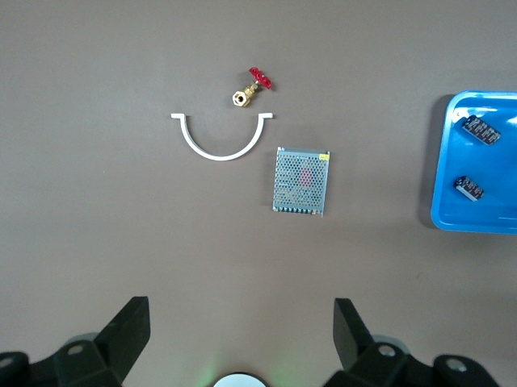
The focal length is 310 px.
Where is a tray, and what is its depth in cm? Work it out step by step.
Position in the image: (489, 164)
Edge pixels: (474, 91), (474, 231)
Span in the image = 231 - 91 = 140 px
Real span: about 26.5 cm
Distance from the camera = focal length * real span / span in the image = 310 * 26.5 / 140 = 58.7 cm
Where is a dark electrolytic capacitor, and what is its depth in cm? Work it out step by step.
Position in the image: (474, 125)
Edge pixels: (466, 119), (496, 140)
Span in the image = sqrt((496 - 466)^2 + (140 - 119)^2) = 37 px
Real span: about 6.7 cm
Distance from the camera = focal length * real span / span in the image = 310 * 6.7 / 37 = 56.1 cm
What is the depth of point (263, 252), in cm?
67.3
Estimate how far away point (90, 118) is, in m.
0.642
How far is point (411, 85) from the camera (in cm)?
59.2
